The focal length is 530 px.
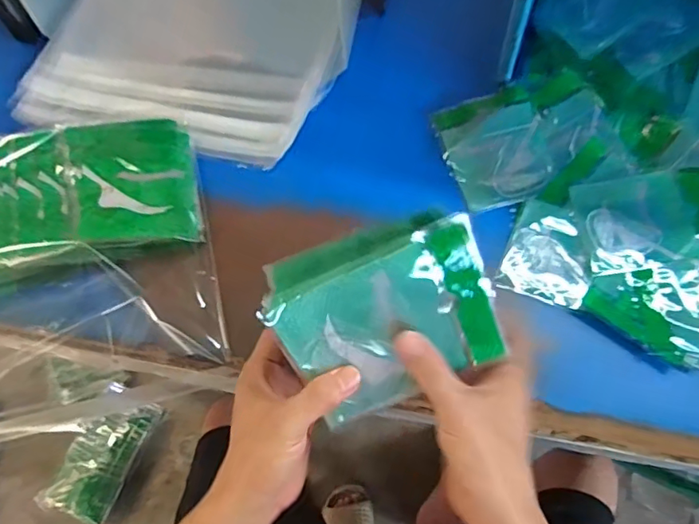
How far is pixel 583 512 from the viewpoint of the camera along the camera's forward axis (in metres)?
0.59

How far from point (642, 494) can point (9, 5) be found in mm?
1306

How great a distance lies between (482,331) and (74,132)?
1.497 ft

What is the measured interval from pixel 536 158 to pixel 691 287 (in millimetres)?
200

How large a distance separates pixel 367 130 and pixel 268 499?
1.460ft

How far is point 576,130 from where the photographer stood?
0.57m

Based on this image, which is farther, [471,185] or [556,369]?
[471,185]

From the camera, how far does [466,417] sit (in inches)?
12.61

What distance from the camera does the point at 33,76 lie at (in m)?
0.65

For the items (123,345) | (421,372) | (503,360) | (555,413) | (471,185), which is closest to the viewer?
(421,372)

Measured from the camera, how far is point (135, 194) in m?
0.54

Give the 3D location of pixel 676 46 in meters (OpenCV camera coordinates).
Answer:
(0.357, -0.232, 0.584)

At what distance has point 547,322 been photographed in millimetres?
479

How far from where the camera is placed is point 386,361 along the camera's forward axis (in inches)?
13.99

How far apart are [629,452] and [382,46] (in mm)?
554

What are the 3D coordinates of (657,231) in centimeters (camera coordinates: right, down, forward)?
(30.1, -2.9, 50.3)

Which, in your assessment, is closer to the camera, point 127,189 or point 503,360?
point 503,360

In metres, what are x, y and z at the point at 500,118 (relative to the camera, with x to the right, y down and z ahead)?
(0.165, -0.153, 0.585)

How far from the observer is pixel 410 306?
345mm

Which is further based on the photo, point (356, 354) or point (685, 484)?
point (685, 484)

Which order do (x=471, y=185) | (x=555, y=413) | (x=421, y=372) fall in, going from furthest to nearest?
(x=471, y=185) → (x=555, y=413) → (x=421, y=372)

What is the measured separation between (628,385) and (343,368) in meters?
0.27

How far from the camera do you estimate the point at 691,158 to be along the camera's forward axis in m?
0.55
